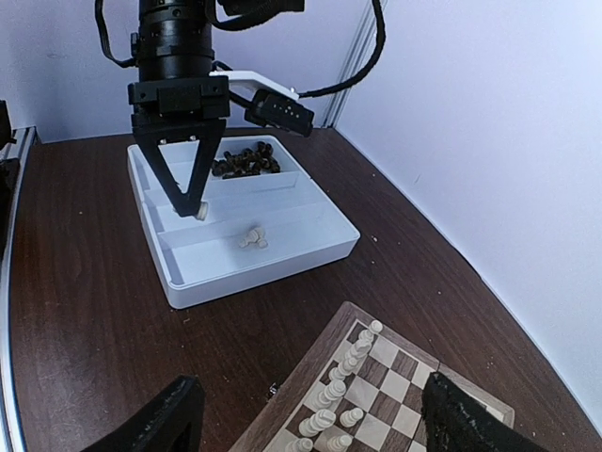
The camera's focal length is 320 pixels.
Along the viewing direction, how far away is the point at <477, 321>?
17.8 inches from the camera.
Along the viewing direction, how far away is the point at <541, 207>?
18.0 inches from the camera.
Along the viewing direction, how far away is the point at <407, 52>?
24.8 inches from the camera.
Along the viewing direction, how far away is the point at <511, 350>?
16.7 inches from the camera.
Along the viewing direction, how far away is the point at <514, 320>?
19.1 inches from the camera.
Along the viewing direction, how far away is the point at <126, 240>?
14.1 inches from the camera.
